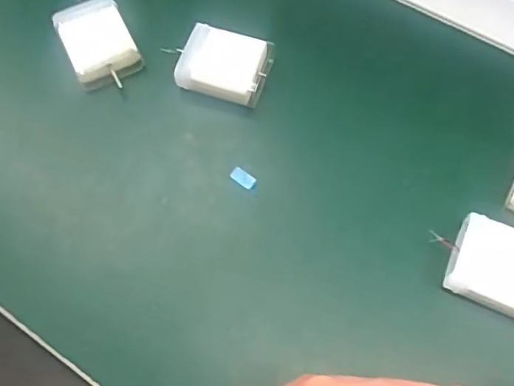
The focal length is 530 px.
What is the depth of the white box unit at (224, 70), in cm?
32.8
